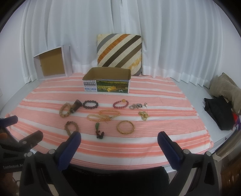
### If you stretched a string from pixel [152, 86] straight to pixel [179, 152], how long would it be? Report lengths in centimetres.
61.3 cm.

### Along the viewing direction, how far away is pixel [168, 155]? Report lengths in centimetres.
7.2 cm.

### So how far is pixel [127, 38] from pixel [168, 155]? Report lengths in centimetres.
80.5 cm.

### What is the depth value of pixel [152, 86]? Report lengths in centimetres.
62.1 cm.

